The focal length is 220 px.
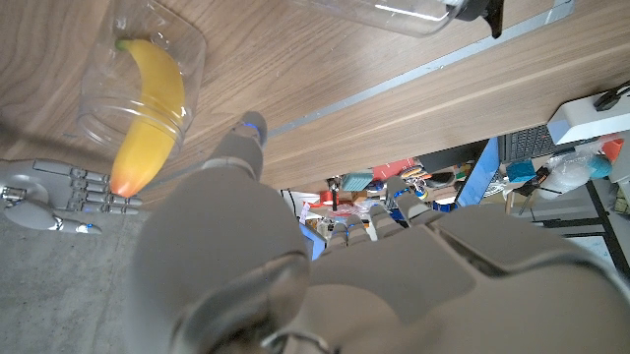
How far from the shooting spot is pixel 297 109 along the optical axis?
0.379m

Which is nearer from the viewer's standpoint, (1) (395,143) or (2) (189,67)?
(2) (189,67)

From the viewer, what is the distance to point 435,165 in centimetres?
67.0

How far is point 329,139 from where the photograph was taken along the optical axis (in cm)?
46.6

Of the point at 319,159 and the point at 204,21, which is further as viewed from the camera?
the point at 319,159

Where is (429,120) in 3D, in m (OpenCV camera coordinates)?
(0.217, -0.119, 0.417)

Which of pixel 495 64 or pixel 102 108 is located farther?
pixel 495 64

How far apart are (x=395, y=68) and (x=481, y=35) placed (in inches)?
3.95

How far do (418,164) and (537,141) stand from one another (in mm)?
315

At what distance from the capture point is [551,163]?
1215mm

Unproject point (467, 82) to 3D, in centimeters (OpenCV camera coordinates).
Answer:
(23.0, -14.8, 33.1)

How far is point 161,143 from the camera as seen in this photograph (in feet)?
0.671

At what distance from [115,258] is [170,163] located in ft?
1.966

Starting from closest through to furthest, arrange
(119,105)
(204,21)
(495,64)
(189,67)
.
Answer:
(119,105) → (204,21) → (189,67) → (495,64)

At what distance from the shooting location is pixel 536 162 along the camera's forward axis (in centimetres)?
78.2

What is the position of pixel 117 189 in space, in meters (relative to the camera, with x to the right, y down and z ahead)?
(-0.172, 0.001, 0.189)

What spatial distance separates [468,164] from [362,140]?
45.9cm

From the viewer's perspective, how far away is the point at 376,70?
307 mm

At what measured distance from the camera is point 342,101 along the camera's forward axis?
1.192 feet

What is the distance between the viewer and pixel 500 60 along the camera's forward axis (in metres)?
0.297

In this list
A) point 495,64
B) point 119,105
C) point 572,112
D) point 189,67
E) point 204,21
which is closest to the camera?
point 119,105

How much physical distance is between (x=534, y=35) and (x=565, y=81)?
136 millimetres

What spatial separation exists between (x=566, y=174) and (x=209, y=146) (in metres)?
1.686
